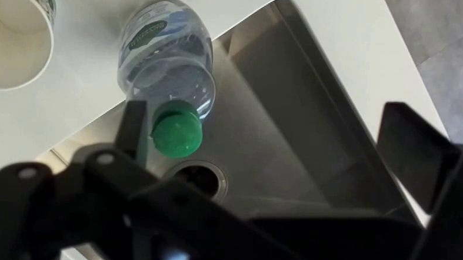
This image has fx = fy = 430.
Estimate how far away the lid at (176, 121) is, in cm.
25.6
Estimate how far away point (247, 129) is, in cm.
73.1
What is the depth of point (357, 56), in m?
0.50
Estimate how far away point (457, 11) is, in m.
1.45
